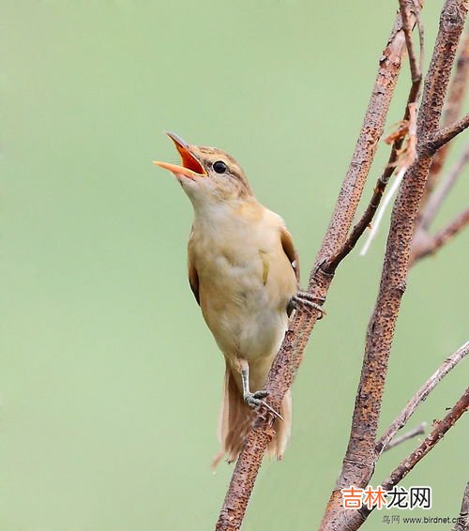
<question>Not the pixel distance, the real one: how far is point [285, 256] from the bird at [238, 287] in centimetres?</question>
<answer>2.6</answer>
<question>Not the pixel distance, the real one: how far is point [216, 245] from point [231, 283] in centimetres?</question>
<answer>2.0</answer>
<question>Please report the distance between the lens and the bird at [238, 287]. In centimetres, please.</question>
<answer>54.0</answer>
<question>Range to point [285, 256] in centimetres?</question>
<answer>54.3</answer>
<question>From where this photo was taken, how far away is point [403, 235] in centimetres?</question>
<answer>38.3</answer>
